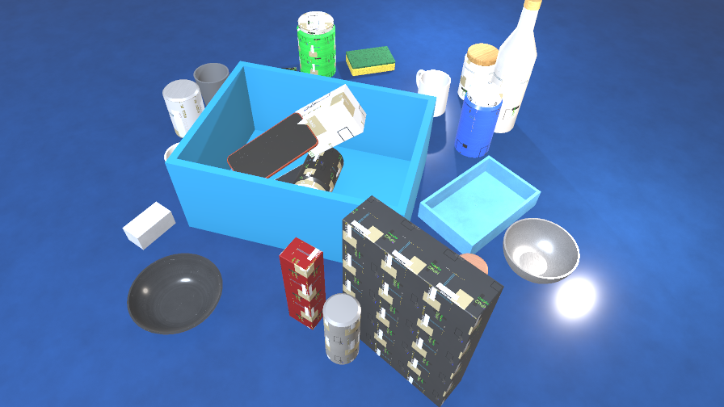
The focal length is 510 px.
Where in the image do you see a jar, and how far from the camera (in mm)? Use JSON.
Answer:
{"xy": [317, 44], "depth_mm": 1172}

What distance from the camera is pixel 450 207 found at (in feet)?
3.273

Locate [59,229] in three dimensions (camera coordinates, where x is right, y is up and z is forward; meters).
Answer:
(-0.564, -0.049, 0.942)

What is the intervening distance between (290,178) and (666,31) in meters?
1.192

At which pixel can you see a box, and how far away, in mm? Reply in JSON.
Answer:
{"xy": [414, 298], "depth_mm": 605}

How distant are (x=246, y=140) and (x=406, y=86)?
42.1cm

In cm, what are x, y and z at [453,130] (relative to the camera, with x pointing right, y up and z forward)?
(20.9, 16.7, 115.0)

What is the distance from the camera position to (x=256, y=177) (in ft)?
2.654

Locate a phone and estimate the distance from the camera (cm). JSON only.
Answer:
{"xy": [274, 148], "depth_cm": 91.0}

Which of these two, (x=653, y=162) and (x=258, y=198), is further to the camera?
(x=653, y=162)

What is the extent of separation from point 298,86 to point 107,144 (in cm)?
44.5

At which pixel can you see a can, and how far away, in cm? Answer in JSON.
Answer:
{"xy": [183, 104], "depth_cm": 103.4}

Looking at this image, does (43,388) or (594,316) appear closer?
(43,388)

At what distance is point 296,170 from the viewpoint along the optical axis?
104.0cm

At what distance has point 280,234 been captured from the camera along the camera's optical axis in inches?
35.18

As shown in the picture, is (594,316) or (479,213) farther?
(479,213)

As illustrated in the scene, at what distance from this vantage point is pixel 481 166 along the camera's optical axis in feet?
3.401

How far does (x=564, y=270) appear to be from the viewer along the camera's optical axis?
883mm

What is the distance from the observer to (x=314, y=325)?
32.26 inches

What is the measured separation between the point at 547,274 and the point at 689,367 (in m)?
0.251

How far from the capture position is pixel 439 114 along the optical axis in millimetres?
1179
